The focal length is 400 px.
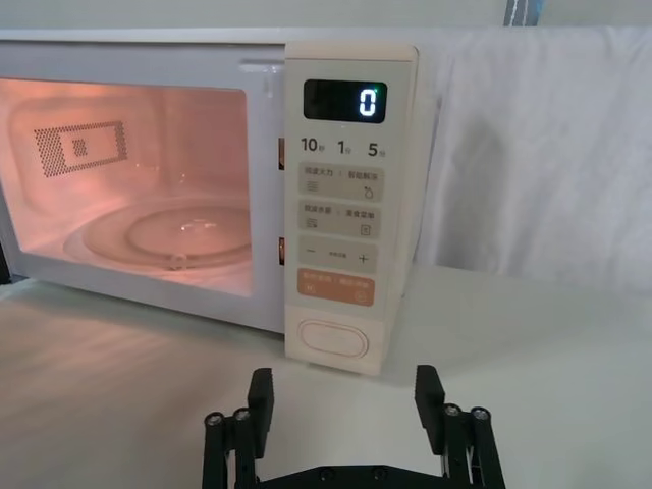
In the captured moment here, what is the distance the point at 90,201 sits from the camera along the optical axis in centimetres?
53.0

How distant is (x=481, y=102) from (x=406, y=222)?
318 mm

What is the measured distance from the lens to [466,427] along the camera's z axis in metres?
0.14

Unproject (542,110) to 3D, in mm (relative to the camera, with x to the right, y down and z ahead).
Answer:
(282, -177, 516)

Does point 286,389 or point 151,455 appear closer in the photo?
point 151,455

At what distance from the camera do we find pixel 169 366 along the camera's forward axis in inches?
13.36

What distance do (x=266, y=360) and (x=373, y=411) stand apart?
10.3 cm

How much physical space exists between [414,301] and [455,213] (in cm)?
20.0

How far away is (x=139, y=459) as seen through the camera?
10.17 inches

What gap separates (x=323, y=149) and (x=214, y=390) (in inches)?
8.06

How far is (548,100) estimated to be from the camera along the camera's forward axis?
51.1 cm

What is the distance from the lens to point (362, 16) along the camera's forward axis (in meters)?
0.70

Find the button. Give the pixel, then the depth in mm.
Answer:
[328, 339], 317 mm

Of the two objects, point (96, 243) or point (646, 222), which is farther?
point (646, 222)

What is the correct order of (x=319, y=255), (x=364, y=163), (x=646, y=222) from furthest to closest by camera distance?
(x=646, y=222) → (x=319, y=255) → (x=364, y=163)

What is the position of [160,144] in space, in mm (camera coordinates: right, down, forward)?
(-257, -161, 624)

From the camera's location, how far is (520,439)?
0.936 ft

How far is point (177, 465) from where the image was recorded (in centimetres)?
25.7
